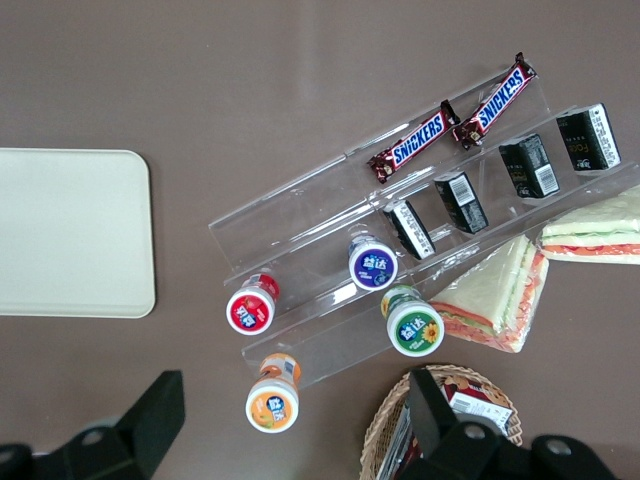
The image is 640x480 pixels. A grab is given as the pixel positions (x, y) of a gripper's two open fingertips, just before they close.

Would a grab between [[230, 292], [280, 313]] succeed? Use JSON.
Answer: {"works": true}

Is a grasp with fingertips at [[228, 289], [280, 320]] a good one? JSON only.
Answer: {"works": true}

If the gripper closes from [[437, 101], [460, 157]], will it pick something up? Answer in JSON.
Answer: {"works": false, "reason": "blocked"}

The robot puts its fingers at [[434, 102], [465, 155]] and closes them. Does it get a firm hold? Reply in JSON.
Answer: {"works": false, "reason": "blocked"}

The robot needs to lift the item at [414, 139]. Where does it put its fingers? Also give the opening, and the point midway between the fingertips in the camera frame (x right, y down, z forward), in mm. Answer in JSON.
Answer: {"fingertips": [[426, 108], [444, 141]], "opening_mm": 54, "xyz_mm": [161, -168, 559]}

